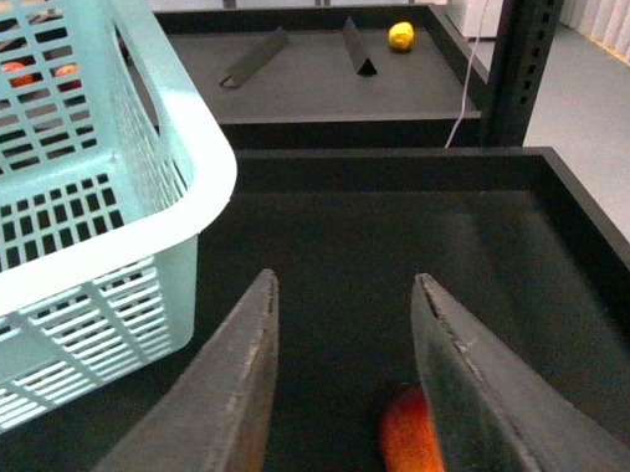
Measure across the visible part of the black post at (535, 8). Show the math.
Actual size ≈ 7.4 cm
Endpoints: (505, 0), (558, 15)
Apparent size = √((558 − 505)² + (15 − 0)²) = 55 px
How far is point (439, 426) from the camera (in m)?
0.084
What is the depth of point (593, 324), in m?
0.569
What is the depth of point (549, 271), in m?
0.641
